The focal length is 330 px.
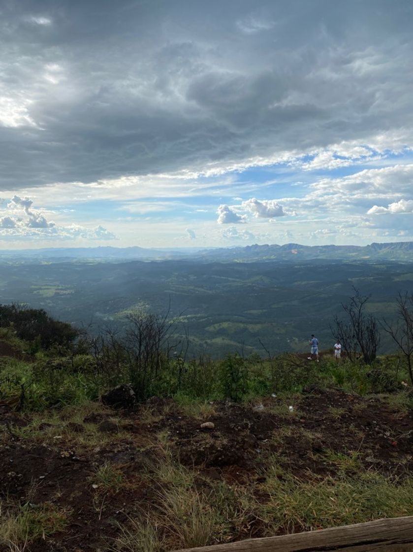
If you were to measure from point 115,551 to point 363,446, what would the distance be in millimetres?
3491

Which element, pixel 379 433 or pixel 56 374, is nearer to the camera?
pixel 379 433

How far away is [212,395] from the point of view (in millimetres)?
6984

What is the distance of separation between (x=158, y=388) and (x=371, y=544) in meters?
5.37

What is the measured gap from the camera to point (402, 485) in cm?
320

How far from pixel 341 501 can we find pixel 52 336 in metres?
19.4

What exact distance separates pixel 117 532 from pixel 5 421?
3.24 m

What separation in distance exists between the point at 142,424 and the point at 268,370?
5503 mm

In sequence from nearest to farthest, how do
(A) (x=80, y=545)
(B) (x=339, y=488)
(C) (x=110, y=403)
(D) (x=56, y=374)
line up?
(A) (x=80, y=545) < (B) (x=339, y=488) < (C) (x=110, y=403) < (D) (x=56, y=374)

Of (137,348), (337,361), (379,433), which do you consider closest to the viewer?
(379,433)

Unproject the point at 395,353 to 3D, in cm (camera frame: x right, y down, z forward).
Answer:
(1123, 462, 1970)

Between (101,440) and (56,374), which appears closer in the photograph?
(101,440)

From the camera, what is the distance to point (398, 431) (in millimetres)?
5027

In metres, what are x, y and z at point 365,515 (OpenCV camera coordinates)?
(1.25, 1.89, 2.62)

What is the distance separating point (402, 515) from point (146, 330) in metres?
6.78

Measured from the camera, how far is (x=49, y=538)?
103 inches

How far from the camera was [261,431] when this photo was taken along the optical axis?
16.0 ft

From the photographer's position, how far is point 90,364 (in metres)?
8.60

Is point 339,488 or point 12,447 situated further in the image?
point 12,447

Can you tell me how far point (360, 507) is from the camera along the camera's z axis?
271 centimetres

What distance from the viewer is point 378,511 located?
262cm

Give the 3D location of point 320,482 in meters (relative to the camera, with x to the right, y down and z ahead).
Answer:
(1.14, 2.07, 3.31)

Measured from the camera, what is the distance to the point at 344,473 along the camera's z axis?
347cm
